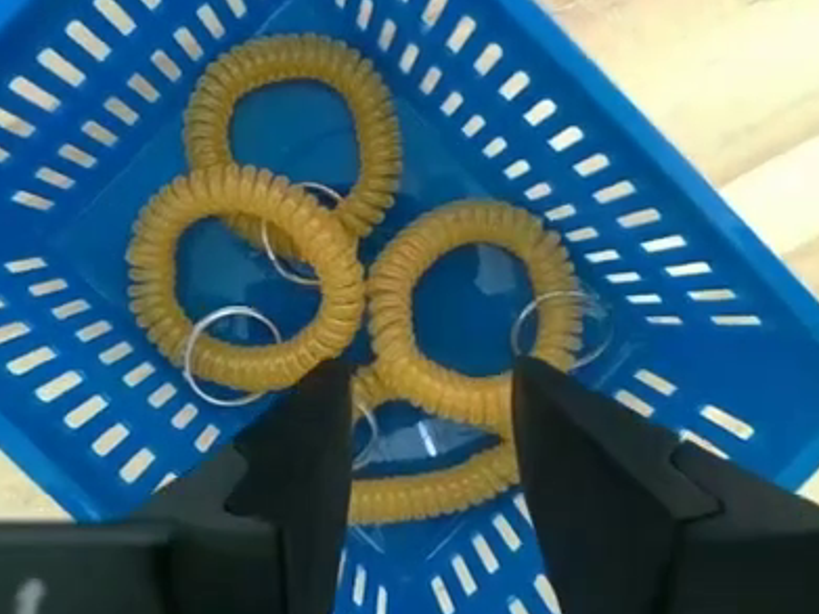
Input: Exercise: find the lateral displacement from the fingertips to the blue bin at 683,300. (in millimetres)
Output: 54 mm right.
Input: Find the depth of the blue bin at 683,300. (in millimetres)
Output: 140 mm.
